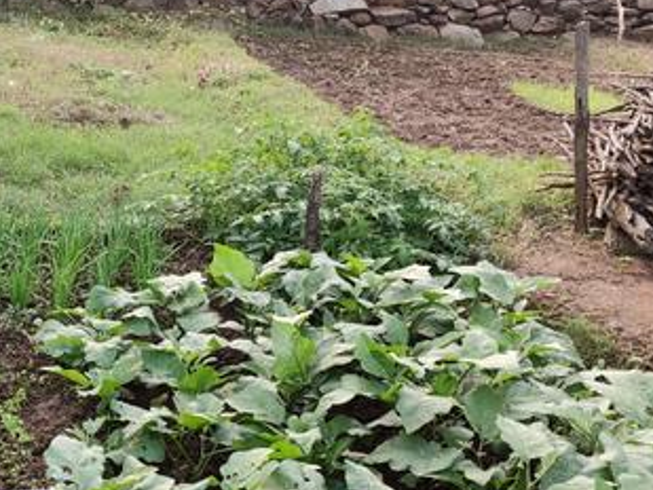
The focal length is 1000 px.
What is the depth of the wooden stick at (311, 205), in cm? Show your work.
Endpoints: (315, 169), (310, 251)
Physical span ≈ 33.1 cm
Apparent span = √((315 - 310)² + (251 - 169)²) = 82 px
Depth = focal length · physical span / apparent span = 1000 · 33.1 / 82 = 403.7 cm
